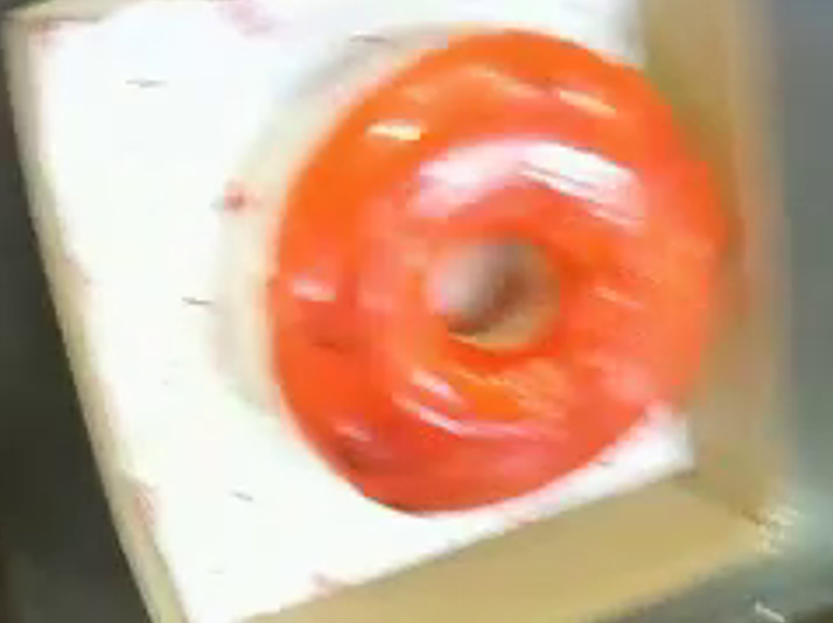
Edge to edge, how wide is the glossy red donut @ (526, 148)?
About 0.089 meters.
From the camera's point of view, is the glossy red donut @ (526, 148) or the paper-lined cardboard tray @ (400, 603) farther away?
The paper-lined cardboard tray, it's more distant.
